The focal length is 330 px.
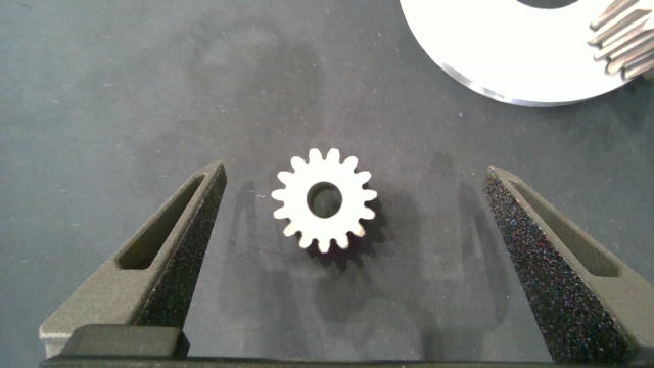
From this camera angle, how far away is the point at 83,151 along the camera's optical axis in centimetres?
16.3

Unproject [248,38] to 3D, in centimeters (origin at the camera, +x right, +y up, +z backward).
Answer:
(-4.0, 7.4, -16.7)

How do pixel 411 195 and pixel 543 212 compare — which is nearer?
pixel 543 212

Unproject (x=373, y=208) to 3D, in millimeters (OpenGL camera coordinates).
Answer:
(22, -12, -159)

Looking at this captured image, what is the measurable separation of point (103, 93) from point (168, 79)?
0.110ft

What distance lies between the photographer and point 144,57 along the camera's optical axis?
16.7 centimetres

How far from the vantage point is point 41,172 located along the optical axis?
0.163m

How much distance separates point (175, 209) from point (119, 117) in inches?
3.78

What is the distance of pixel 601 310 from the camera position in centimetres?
6.9

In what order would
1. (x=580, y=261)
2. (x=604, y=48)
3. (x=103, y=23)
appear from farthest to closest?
1. (x=103, y=23)
2. (x=604, y=48)
3. (x=580, y=261)

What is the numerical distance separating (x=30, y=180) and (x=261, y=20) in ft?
0.458

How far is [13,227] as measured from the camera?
0.160 metres

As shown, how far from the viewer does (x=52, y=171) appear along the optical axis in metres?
0.163

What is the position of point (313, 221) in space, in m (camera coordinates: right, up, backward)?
(-0.005, -0.015, -0.134)

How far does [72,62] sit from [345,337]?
19.3cm

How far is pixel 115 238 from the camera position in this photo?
0.522 feet

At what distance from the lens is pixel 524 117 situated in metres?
0.162

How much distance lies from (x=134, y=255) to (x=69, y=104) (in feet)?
0.424

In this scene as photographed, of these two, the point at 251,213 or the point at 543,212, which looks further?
the point at 251,213

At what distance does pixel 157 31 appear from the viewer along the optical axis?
168 mm

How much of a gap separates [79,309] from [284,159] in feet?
0.347

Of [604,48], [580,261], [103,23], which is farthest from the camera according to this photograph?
[103,23]

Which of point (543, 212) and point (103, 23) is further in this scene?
point (103, 23)
